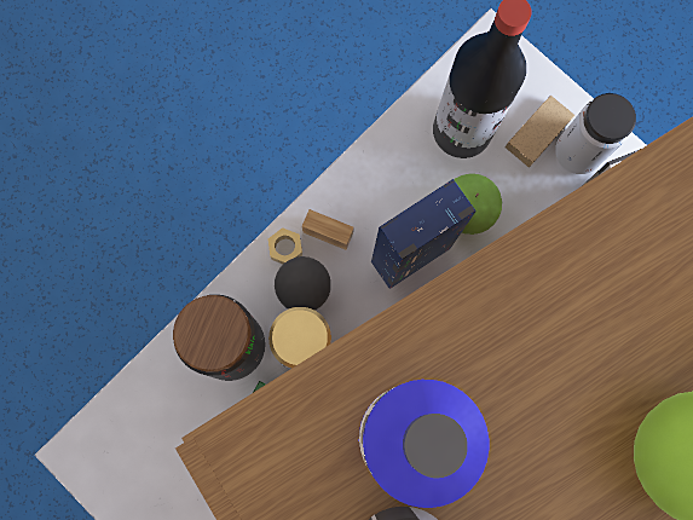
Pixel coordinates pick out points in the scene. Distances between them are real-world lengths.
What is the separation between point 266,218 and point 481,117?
3.167 ft

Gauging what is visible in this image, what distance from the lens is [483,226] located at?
93.5 centimetres

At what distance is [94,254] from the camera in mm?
1752

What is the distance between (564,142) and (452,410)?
636 mm

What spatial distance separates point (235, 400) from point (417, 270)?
0.270m

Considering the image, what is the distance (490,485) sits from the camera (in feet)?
1.652

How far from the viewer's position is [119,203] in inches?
69.87

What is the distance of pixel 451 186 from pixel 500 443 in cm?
34.9

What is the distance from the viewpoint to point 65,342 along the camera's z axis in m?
1.714

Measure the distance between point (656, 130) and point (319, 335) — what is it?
1.292m

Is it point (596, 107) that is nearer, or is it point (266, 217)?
point (596, 107)

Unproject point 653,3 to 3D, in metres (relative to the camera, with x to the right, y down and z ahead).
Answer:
(0.729, -0.610, 1.886)

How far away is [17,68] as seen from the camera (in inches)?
72.17

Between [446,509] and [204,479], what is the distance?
15.4 centimetres

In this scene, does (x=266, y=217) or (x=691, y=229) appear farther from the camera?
(x=266, y=217)

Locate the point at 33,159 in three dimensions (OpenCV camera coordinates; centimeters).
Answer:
(-70.4, -22.7, 179.2)

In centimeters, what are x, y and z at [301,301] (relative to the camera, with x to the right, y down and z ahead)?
(-5.1, 4.8, 90.7)

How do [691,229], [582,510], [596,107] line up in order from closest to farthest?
[582,510], [691,229], [596,107]

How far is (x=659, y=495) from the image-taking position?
458mm

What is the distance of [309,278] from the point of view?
35.57 inches

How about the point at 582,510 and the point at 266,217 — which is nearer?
the point at 582,510

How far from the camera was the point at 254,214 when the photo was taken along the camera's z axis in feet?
5.820

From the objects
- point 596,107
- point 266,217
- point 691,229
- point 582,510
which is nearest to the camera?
point 582,510
